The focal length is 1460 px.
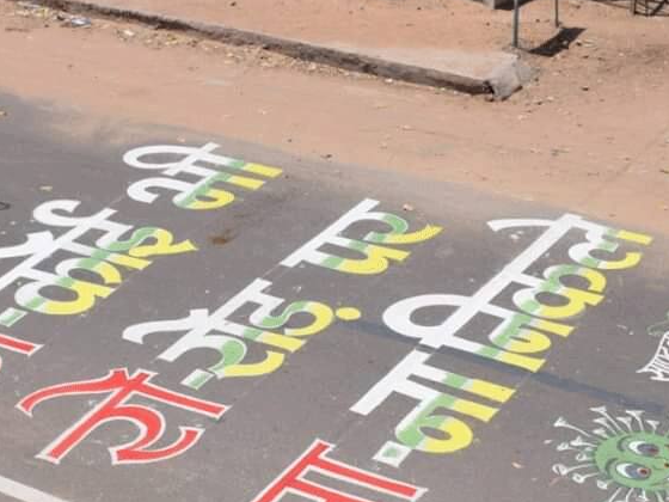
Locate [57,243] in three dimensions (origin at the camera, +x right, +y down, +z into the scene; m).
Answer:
(-2.33, -0.07, 12.20)

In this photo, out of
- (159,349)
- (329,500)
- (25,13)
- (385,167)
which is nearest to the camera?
(329,500)

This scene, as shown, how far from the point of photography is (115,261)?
1192cm

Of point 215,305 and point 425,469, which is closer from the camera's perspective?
point 425,469

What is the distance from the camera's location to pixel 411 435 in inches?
382

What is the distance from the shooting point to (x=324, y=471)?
30.5 feet

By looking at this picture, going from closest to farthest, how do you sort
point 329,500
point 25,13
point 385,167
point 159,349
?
point 329,500 → point 159,349 → point 385,167 → point 25,13

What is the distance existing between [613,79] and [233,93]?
4141mm

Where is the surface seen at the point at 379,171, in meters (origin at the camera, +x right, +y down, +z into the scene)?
(0.42, -0.74, 13.71)

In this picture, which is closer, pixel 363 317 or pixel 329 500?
pixel 329 500

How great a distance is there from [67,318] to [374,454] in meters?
2.88

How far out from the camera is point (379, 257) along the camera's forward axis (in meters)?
12.1

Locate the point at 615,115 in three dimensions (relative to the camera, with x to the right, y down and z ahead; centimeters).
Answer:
(288, -139, 1521)

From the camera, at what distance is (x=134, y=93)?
15.5 metres

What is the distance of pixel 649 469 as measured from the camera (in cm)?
944

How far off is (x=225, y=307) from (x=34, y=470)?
245 centimetres

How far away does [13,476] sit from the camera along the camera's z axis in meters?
9.22

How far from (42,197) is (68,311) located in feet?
7.15

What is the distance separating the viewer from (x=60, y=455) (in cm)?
941

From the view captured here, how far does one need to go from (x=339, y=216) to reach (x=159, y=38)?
5379 millimetres

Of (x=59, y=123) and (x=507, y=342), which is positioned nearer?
(x=507, y=342)

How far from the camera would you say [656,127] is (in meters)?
14.9

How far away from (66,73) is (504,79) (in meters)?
4.80
